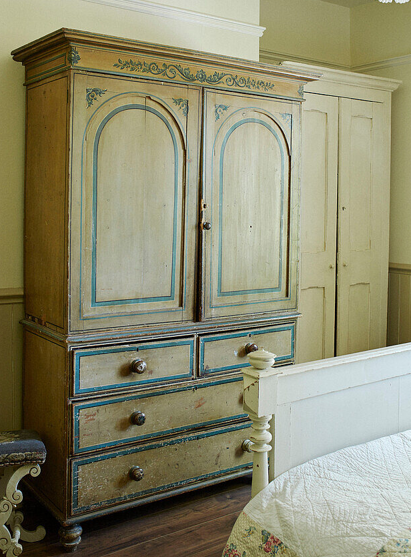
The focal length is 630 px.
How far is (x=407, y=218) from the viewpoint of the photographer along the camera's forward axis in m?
4.14

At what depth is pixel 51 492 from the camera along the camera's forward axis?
263 centimetres

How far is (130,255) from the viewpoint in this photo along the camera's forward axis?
2.60 m

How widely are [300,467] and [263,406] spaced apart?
236 millimetres

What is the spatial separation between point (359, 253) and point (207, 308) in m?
1.51

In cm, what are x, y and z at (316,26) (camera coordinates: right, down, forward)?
(75, -170, 420)

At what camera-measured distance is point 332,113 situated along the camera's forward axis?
373 centimetres

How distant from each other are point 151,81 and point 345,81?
5.30 feet

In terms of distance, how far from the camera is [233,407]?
2938 millimetres

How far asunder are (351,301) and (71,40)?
2.36 m

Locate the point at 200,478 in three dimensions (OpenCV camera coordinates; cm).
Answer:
(-2, 91, 285)

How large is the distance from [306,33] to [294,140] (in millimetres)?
1468

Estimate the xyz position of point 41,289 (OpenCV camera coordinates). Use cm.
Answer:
(-70, 5, 269)

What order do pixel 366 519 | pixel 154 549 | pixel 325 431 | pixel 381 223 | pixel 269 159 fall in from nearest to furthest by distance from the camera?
pixel 366 519
pixel 325 431
pixel 154 549
pixel 269 159
pixel 381 223

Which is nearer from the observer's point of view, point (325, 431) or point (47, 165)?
point (325, 431)

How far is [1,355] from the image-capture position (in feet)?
9.42

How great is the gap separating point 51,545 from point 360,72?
3.57 m

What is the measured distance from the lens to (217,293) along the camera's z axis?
112 inches

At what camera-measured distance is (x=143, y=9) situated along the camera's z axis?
3108 mm

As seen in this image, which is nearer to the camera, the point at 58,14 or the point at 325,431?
the point at 325,431

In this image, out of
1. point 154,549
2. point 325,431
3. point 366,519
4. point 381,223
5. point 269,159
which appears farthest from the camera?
point 381,223

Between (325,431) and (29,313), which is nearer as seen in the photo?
(325,431)

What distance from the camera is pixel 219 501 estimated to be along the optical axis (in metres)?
2.90
